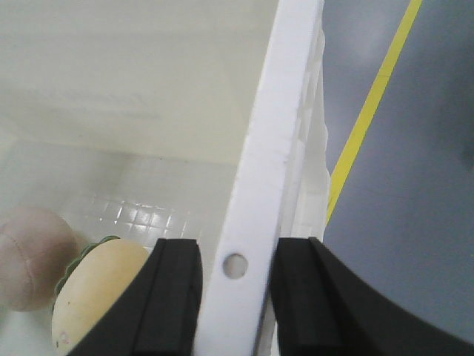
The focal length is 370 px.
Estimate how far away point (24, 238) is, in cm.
29.3
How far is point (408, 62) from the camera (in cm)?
151.6
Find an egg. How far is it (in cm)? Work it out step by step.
Pixel: (38, 246)
Opposite edges: (39, 208), (39, 308)
Apparent size = 308 - 208 = 100 px
Real size ≈ 8.2 cm
Distance from the camera = focal length · real size / apparent size = 370 · 8.2 / 100 = 30.3 cm
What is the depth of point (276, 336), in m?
0.102
